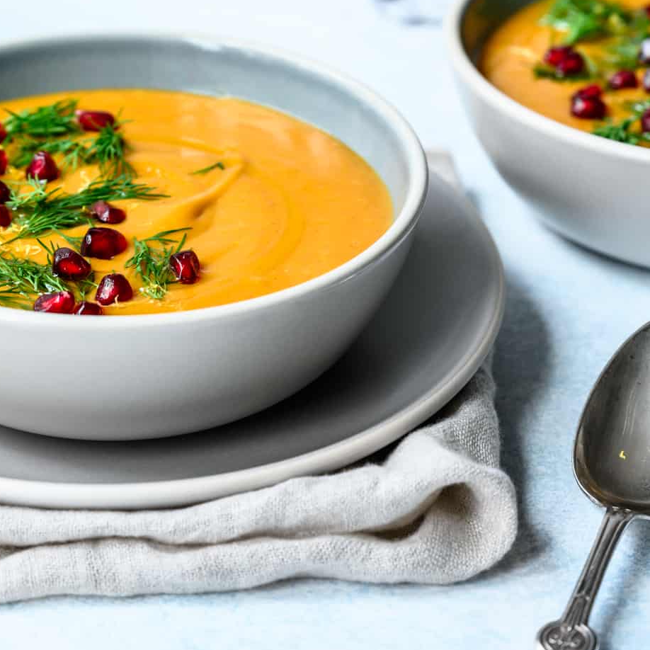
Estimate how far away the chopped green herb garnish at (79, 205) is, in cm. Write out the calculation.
Edge pixels: (13, 220), (165, 193)
Physical span ≈ 3.8 cm
Span in pixels = √((165 - 13)² + (220 - 193)²) = 154 px
Focal length ≈ 2950 px
Depth = focal length · physical span / span in pixels = 2950 · 3.8 / 154 = 72.8 cm
